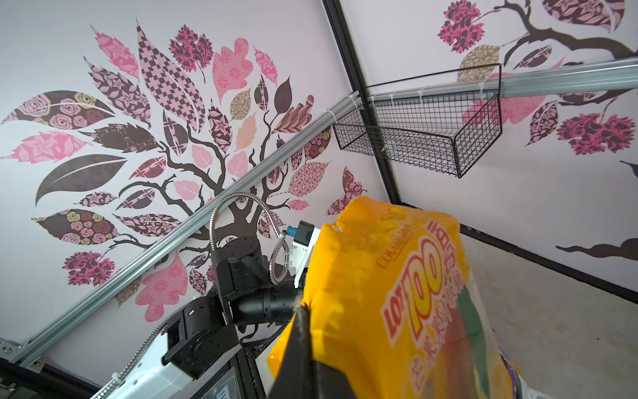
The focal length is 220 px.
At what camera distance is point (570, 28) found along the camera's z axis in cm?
33.5

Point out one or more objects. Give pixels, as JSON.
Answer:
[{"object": "large yellow snack packet", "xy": [397, 293]}]

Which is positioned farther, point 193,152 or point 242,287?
point 193,152

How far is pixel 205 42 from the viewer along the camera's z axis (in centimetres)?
50.6

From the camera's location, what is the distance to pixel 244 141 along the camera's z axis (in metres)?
0.59

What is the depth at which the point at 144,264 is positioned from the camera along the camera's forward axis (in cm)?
52.8

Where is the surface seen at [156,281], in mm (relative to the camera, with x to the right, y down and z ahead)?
(-392, 220, 572)

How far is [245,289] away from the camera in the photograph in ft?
1.06

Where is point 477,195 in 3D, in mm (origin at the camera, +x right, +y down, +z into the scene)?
(473, 17, 629)

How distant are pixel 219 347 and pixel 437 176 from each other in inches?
27.66

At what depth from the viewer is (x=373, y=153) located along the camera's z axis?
0.78 metres

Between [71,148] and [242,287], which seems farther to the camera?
[71,148]

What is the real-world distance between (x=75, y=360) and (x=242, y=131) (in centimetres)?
64.6

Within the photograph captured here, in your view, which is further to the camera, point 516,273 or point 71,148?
point 516,273

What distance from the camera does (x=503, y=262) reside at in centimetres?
57.8

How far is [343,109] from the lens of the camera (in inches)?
26.82

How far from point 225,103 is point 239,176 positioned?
175 millimetres

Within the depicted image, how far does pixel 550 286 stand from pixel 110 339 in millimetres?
1042
